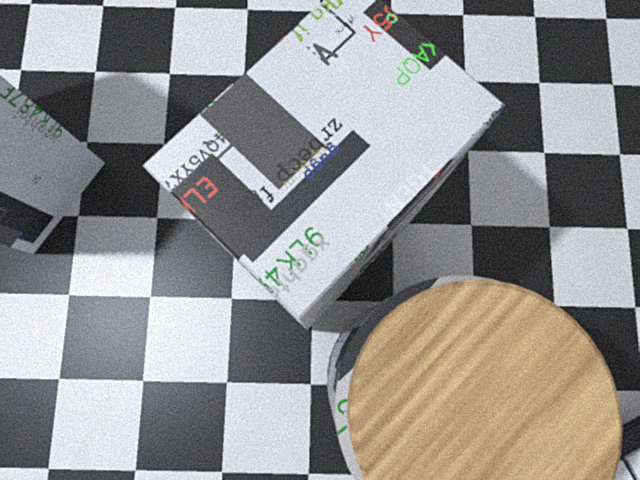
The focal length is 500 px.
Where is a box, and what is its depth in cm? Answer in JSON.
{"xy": [325, 150], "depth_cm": 15.2}
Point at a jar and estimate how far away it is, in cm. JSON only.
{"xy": [472, 388], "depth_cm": 14.9}
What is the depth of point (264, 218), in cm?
14.8
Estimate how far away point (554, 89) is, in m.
0.328
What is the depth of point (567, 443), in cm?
14.6
